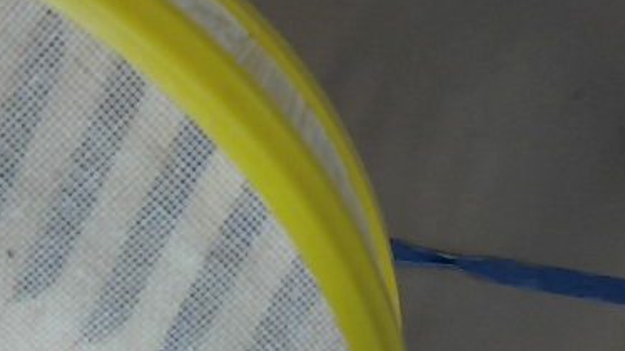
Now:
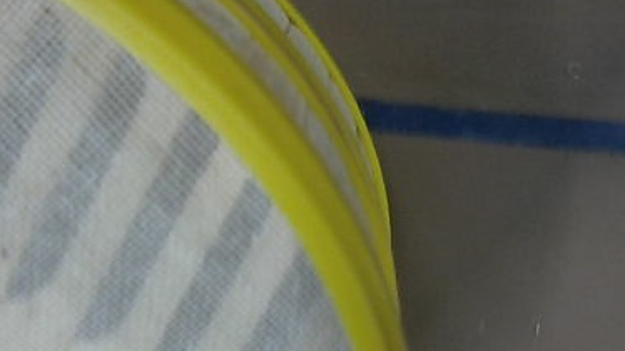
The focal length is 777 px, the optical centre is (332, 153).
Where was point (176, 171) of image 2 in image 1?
moved
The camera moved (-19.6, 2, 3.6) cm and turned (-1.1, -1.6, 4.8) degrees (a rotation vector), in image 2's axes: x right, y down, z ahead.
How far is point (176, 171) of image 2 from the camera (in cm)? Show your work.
In image 1: it moved, so can't triangulate
Depth by eye ≈ 14.3 cm
